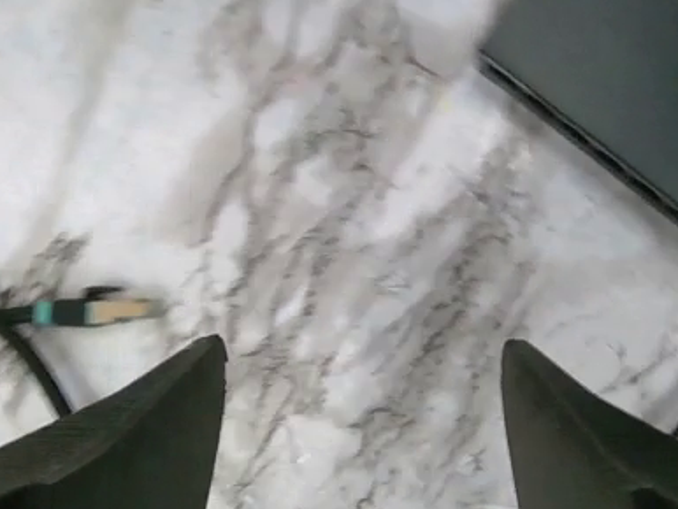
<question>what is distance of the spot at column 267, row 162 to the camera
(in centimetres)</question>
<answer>around 25 centimetres</answer>
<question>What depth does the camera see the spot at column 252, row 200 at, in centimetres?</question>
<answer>around 25 centimetres</answer>
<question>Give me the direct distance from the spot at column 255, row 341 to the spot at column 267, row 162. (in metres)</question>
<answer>around 0.06 metres</answer>
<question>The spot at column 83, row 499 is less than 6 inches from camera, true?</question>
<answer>yes</answer>
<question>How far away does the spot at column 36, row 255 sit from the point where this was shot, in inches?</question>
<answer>around 11 inches</answer>
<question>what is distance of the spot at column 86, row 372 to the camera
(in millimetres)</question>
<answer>around 262 millimetres</answer>
